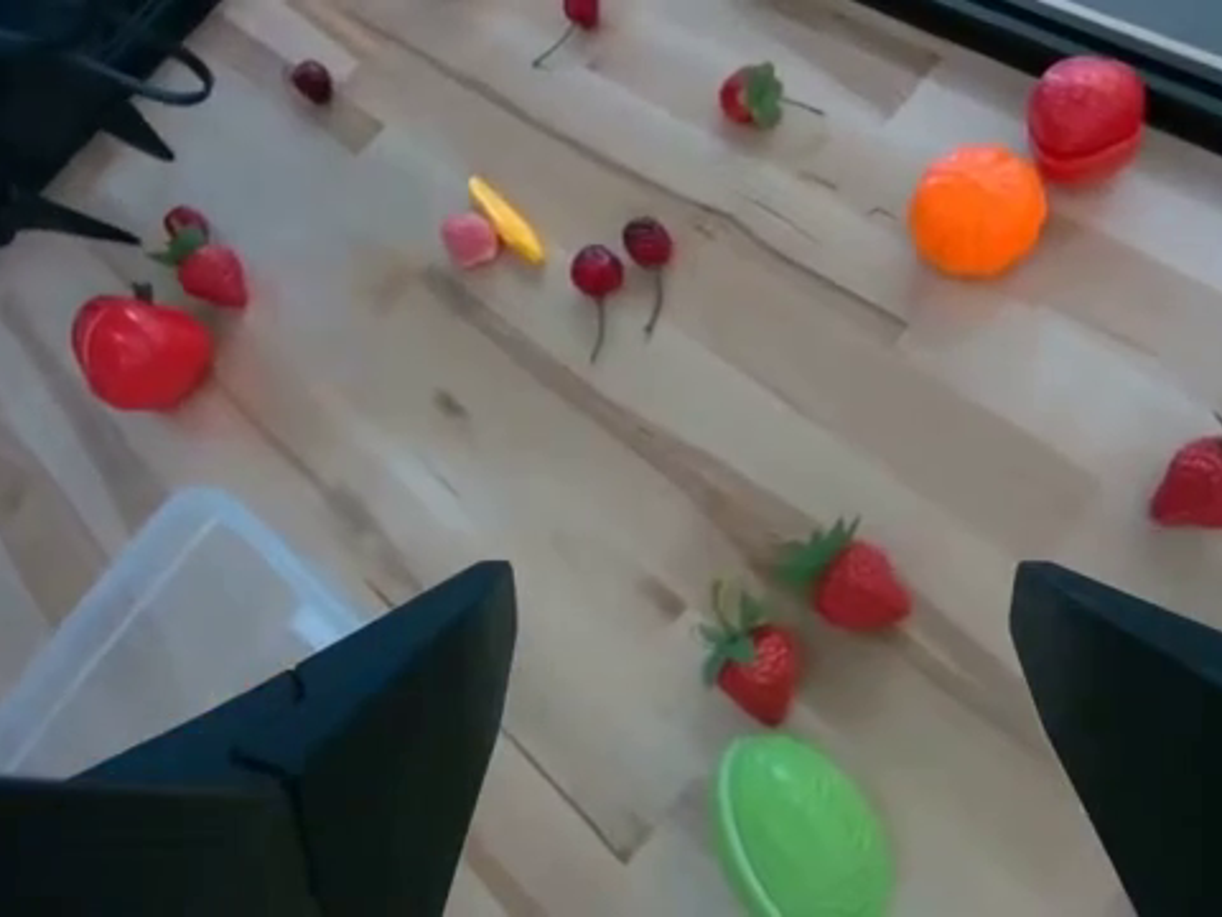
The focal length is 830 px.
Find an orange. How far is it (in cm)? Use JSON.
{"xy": [976, 217], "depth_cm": 31.4}
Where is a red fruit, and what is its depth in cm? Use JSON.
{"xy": [1218, 485], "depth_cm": 26.8}
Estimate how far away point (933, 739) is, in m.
0.29
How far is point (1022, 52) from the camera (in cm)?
36.0
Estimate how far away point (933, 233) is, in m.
0.33
